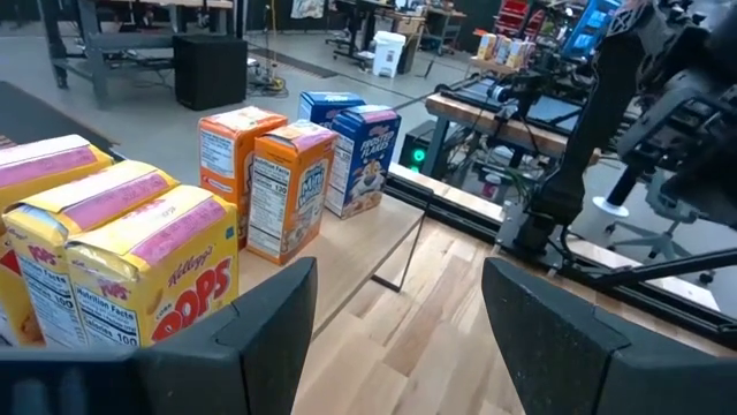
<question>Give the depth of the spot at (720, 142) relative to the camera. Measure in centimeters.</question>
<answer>Depth: 22.3 centimeters.</answer>
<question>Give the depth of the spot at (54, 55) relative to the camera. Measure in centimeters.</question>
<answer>Depth: 309.8 centimeters.</answer>
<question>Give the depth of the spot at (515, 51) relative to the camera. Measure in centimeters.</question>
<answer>Depth: 194.7 centimeters.</answer>
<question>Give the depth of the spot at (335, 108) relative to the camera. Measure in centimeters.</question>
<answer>Depth: 42.5 centimeters.</answer>
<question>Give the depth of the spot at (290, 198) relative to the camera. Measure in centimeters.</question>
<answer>Depth: 31.9 centimeters.</answer>
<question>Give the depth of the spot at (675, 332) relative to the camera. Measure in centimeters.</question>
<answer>Depth: 62.4 centimeters.</answer>
